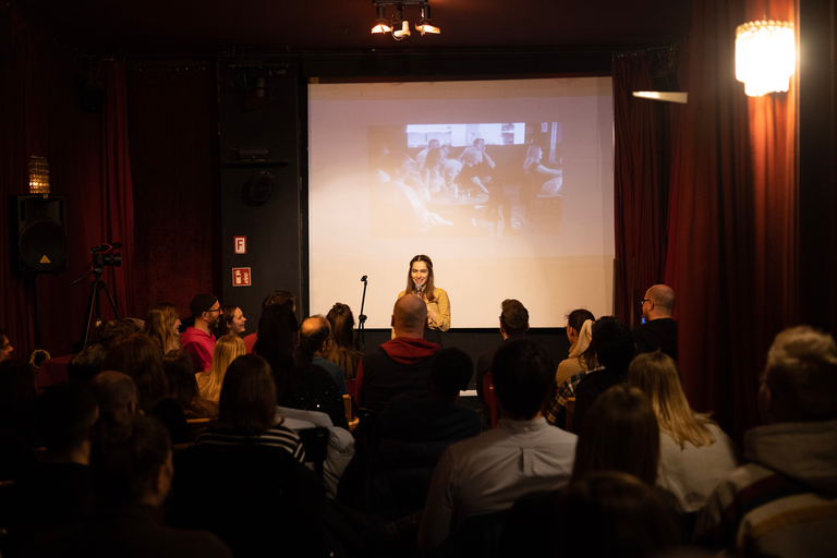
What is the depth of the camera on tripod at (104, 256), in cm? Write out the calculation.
Edges: (91, 255), (121, 255)
True size ≈ 25.5 cm
Size in pixels = 121 - 91 = 30 px
Focal length ≈ 690 px
Distance = focal length · true size / size in pixels = 690 · 25.5 / 30 = 586.5 cm
